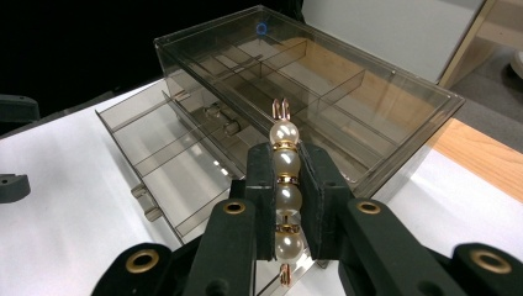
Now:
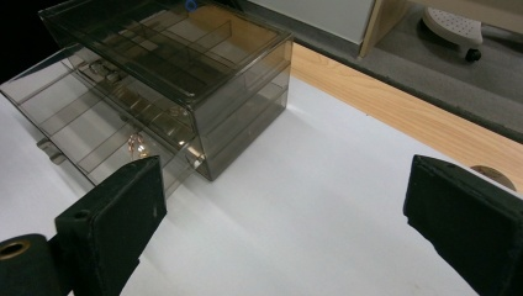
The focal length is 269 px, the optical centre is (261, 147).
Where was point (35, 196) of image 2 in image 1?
[114, 244]
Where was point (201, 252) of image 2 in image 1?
out of view
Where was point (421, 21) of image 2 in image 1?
[508, 67]
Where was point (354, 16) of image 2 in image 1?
[433, 56]
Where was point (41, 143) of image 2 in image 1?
[136, 189]
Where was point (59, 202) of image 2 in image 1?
hidden
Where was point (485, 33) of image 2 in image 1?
out of view
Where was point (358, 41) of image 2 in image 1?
[433, 82]
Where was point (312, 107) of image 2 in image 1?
[443, 182]
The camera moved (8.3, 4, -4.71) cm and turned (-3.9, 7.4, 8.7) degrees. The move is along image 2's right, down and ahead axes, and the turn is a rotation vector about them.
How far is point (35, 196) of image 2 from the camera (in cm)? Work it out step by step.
Same point in image 1: (114, 244)
Lens distortion: small
Without the rotation = (114, 244) rotated by (3.9, -7.4, -8.7) degrees = (87, 255)
Parallax in y = 255 − 196 = 59 px
Pixels from centre = 255 − 147 = 108 px
Depth = (focal length × move down − pixels from centre × move ahead) / parallax = (269 × 4 − 108 × (-4.71)) / 59 = (1076 − (-508.68)) / 59 = 1584.68 / 59 = 26.9 cm
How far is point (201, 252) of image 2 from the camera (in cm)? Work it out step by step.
Same point in image 1: out of view, so can't triangulate
Estimated depth ≈ 23.1 cm
